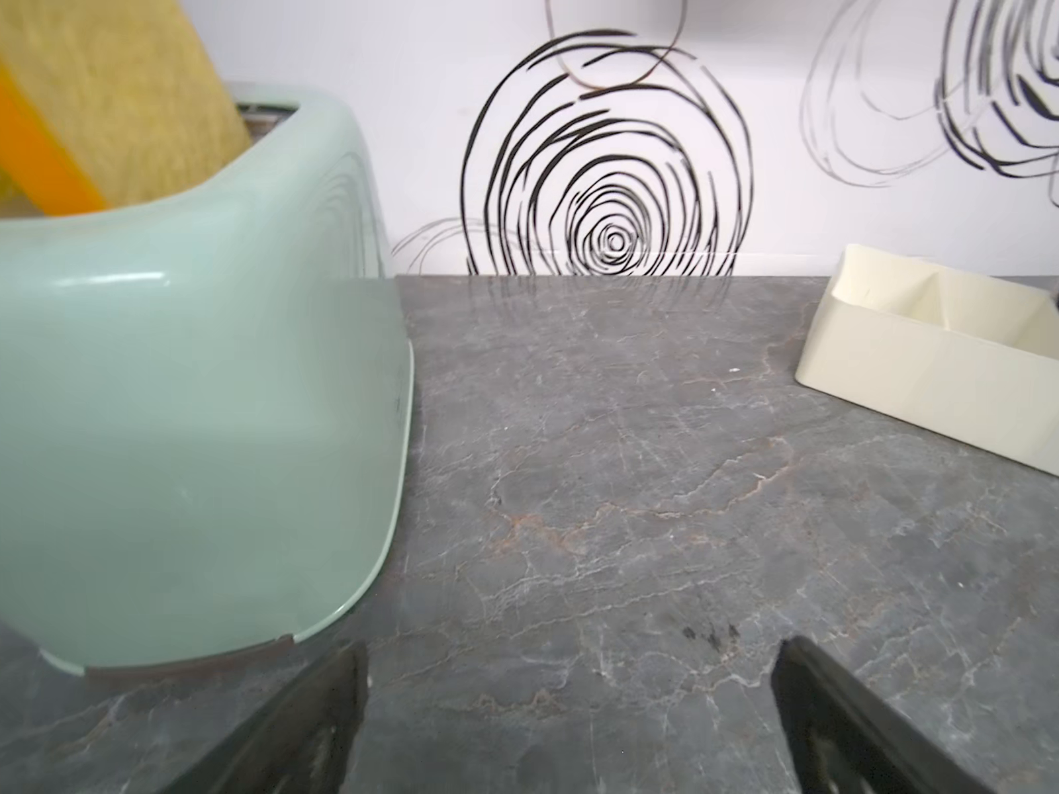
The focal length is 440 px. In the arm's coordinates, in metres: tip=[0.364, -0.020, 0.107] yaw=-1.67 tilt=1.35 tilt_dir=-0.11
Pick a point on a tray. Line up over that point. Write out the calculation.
Tray: at (934, 356)
Spot straight below the gripper: (552, 785)
Gap right in the image ≈ 0.244 m
Gap up in the image ≈ 0.201 m
Image right, in the arm's axes = (cos(yaw), sin(yaw)) = (cos(-1.67), sin(-1.67)) = (-0.099, -0.995)
Image up, in the arm's axes = (-sin(yaw), cos(yaw)) = (0.995, -0.099)
Move = gap right · image right + gap up · image up = 0.244 · (-0.099, -0.995) + 0.201 · (0.995, -0.099) = (0.176, -0.263) m
New position = tip + move = (0.364, -0.020) + (0.176, -0.263) = (0.540, -0.283) m
Distance to move = √(0.176² + (-0.263)²) = 0.316 m
Lined up before moving (within 0.02 m)? 0.316 ≥ 0.02, so no
